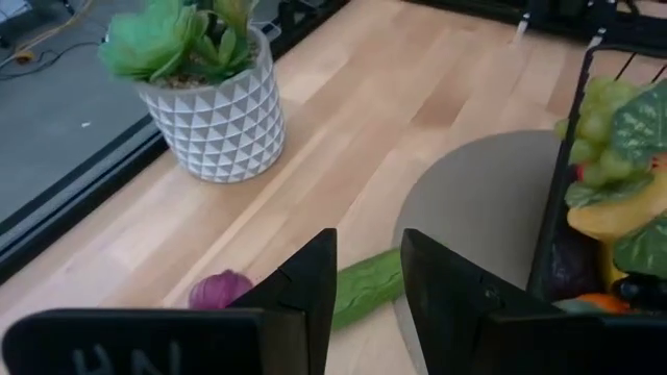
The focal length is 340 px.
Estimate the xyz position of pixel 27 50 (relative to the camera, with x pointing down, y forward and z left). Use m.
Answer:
(-1.017, 2.426, 2.240)

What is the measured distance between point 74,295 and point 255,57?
11.05 inches

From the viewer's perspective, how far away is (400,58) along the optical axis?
0.537 m

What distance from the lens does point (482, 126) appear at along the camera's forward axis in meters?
0.433

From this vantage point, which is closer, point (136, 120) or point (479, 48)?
point (479, 48)

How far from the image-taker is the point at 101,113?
1953mm

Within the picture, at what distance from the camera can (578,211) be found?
10.89 inches

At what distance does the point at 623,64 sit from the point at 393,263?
19.71 inches

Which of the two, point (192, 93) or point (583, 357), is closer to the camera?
point (583, 357)

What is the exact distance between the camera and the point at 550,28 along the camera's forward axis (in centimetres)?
54.2

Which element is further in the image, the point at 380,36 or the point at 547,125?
the point at 380,36

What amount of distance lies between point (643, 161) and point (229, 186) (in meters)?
0.370

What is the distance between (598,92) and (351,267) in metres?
0.238

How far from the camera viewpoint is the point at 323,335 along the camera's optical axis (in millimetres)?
82

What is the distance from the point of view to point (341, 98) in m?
0.483

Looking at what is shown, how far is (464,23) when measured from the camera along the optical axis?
600 mm

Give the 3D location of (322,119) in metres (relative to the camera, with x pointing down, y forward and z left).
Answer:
(-0.096, 0.456, 0.019)

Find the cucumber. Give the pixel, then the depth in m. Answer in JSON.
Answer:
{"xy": [367, 289], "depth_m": 0.277}
